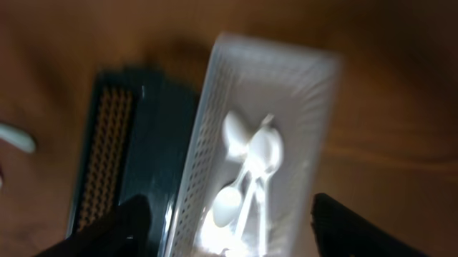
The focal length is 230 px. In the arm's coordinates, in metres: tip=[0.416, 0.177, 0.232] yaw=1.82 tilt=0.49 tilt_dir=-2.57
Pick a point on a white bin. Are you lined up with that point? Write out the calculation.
White bin: pixel (319, 122)
Where the gripper would land: (256, 157)
Offset right in the image: about 0.087 m
Offset up in the image: about 0.050 m
Image right, in the arm's axes = (cos(yaw), sin(yaw)) = (cos(1.82), sin(1.82)) = (-0.247, 0.969)
Image up, in the arm's axes = (-sin(yaw), cos(yaw)) = (-0.969, -0.247)
Move = offset right * image right + offset up * image up = 0.087 * (-0.247, 0.969) + 0.050 * (-0.969, -0.247) = (-0.070, 0.072) m
Goal = tip + move = (0.416, 0.177) + (-0.070, 0.072) = (0.346, 0.249) m
Length of the move = sqrt((-0.070)^2 + 0.072^2) = 0.100 m
Lined up (within 0.02 m)? 0.100 >= 0.02, so no
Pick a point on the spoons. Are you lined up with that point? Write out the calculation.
Spoons: pixel (250, 168)
Where the gripper would land: (256, 157)
Offset right in the image: about -0.009 m
Offset up in the image: about -0.014 m
Image right, in the arm's axes = (cos(yaw), sin(yaw)) = (cos(1.82), sin(1.82)) = (-0.247, 0.969)
Image up, in the arm's axes = (-sin(yaw), cos(yaw)) = (-0.969, -0.247)
Move = offset right * image right + offset up * image up = -0.009 * (-0.247, 0.969) + (-0.014) * (-0.969, -0.247) = (0.016, -0.005) m
Goal = tip + move = (0.416, 0.177) + (0.016, -0.005) = (0.432, 0.172) m
Length of the move = sqrt(0.016^2 + (-0.005)^2) = 0.017 m
Lined up (within 0.02 m)? 0.017 < 0.02, so yes
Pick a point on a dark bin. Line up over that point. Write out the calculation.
Dark bin: pixel (143, 143)
Where the gripper would land: (256, 157)
Offset right in the image: about -0.170 m
Offset up in the image: about 0.020 m
Image right, in the arm's axes = (cos(yaw), sin(yaw)) = (cos(1.82), sin(1.82)) = (-0.247, 0.969)
Image up, in the arm's axes = (-sin(yaw), cos(yaw)) = (-0.969, -0.247)
Move = offset right * image right + offset up * image up = -0.170 * (-0.247, 0.969) + 0.020 * (-0.969, -0.247) = (0.023, -0.170) m
Goal = tip + move = (0.416, 0.177) + (0.023, -0.170) = (0.439, 0.007) m
Length of the move = sqrt(0.023^2 + (-0.170)^2) = 0.172 m
Lined up before the move (within 0.02 m)? 0.172 >= 0.02, so no
